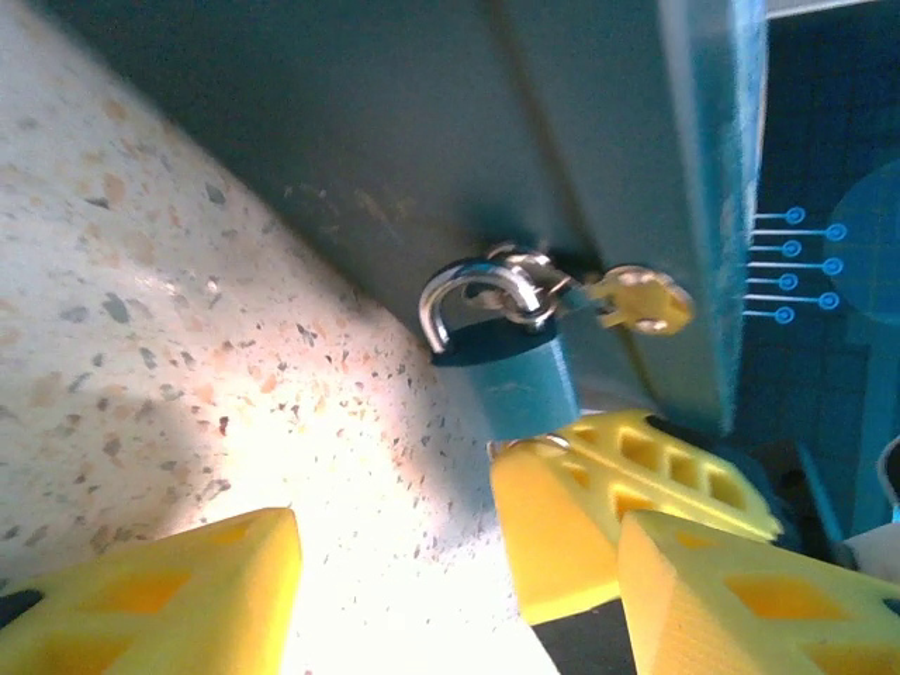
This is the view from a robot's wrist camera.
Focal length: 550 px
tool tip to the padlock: 3.1cm.
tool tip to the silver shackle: 4.5cm.
